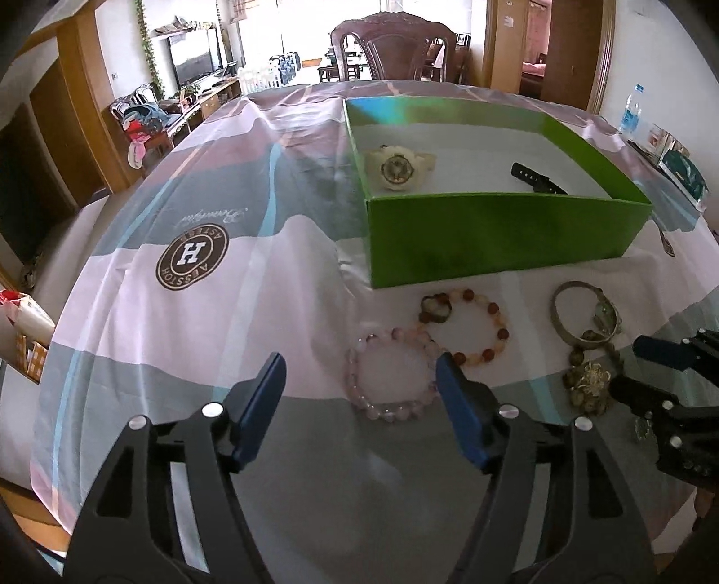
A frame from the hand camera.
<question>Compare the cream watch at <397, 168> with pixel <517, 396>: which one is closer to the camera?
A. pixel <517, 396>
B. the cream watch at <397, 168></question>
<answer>A</answer>
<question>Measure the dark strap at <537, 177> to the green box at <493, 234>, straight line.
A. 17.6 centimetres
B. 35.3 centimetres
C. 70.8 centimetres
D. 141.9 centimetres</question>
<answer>A</answer>
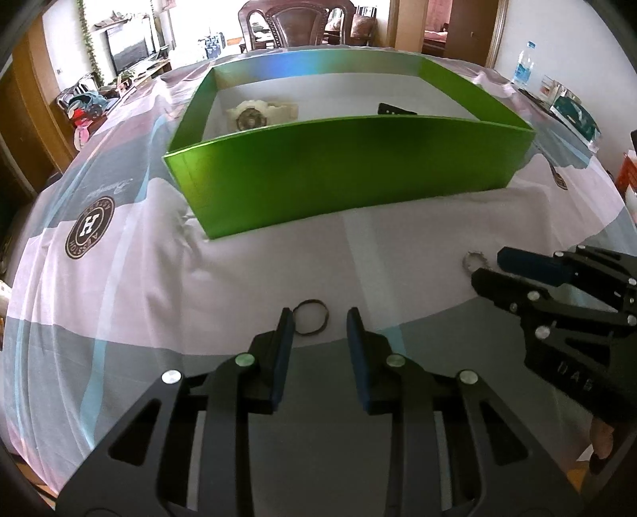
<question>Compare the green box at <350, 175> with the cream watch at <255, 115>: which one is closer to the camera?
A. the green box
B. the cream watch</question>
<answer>A</answer>
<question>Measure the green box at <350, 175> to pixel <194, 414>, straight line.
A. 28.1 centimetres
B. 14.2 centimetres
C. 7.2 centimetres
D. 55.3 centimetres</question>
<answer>B</answer>
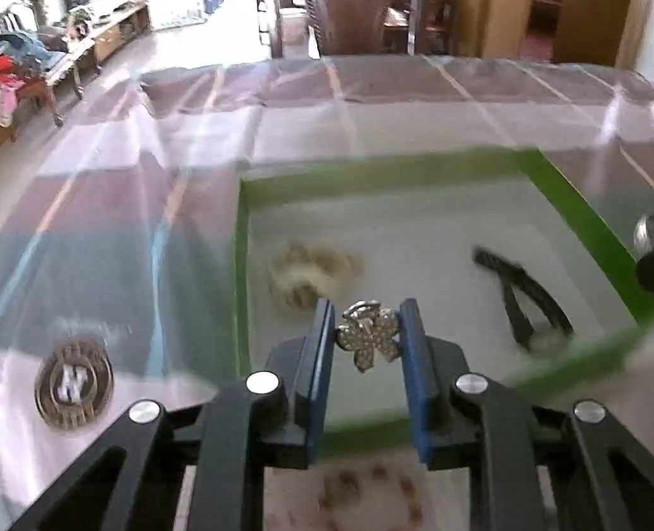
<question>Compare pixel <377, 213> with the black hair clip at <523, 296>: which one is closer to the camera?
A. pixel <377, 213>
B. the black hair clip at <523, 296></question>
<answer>B</answer>
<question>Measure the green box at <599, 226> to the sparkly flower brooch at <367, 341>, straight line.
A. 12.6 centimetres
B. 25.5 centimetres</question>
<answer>B</answer>
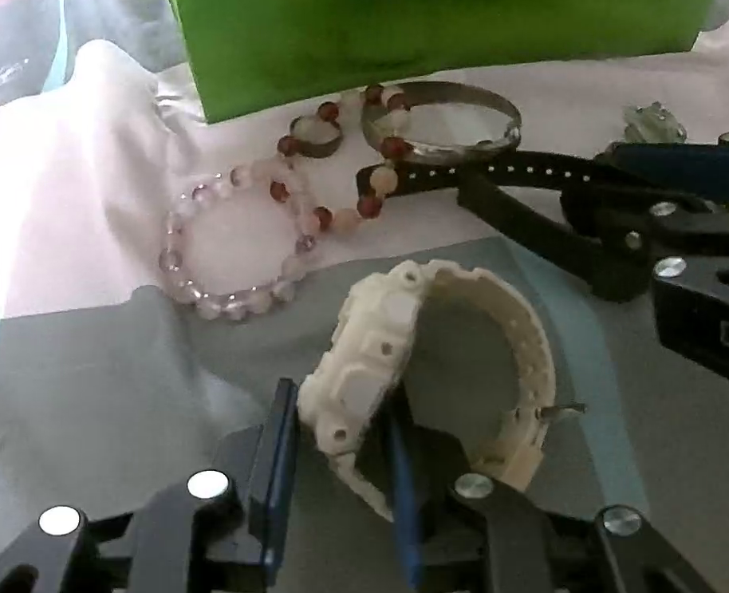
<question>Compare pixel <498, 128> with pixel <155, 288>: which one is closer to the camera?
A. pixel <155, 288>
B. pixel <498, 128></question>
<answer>A</answer>
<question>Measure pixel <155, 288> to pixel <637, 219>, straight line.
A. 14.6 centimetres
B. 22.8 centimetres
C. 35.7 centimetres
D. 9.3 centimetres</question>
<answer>A</answer>
